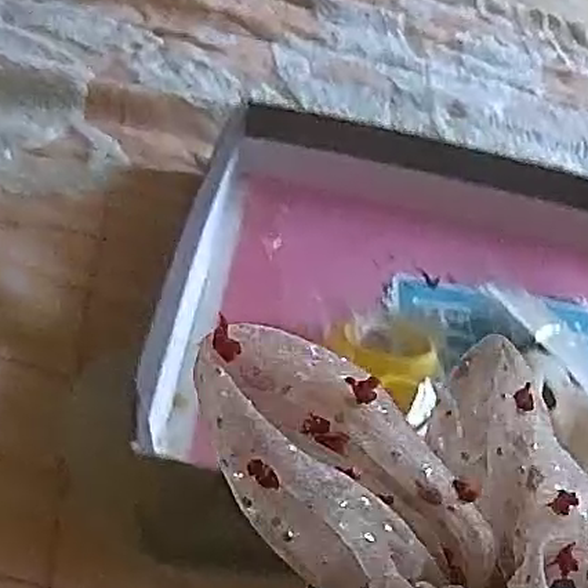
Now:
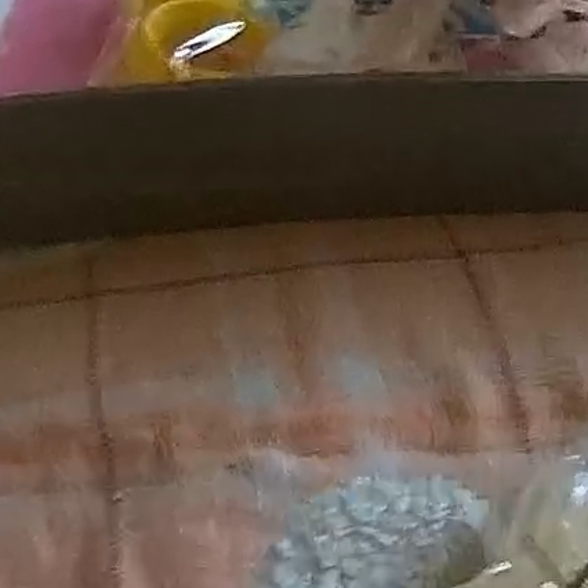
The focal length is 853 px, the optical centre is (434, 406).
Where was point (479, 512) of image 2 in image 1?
out of view
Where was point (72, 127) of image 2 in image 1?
hidden
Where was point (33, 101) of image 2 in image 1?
hidden
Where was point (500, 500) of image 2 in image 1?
out of view
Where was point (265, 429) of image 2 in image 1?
out of view
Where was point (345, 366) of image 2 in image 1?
out of view
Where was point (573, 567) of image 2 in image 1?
out of view
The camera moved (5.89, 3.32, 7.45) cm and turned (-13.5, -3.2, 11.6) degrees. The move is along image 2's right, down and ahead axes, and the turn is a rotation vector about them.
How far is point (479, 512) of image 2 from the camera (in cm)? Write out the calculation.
In image 1: out of view, so can't triangulate
Estimated depth: about 14.6 cm
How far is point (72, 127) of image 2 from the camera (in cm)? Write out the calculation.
In image 1: hidden, so can't triangulate
Estimated depth: about 14.2 cm
